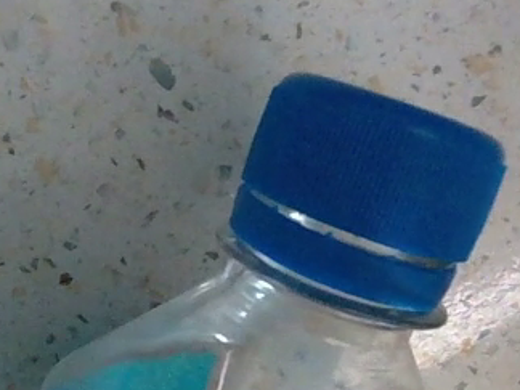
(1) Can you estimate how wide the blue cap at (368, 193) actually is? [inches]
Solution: Maybe 1.4 in.
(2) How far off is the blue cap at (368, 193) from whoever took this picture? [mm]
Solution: Approximately 81 mm.
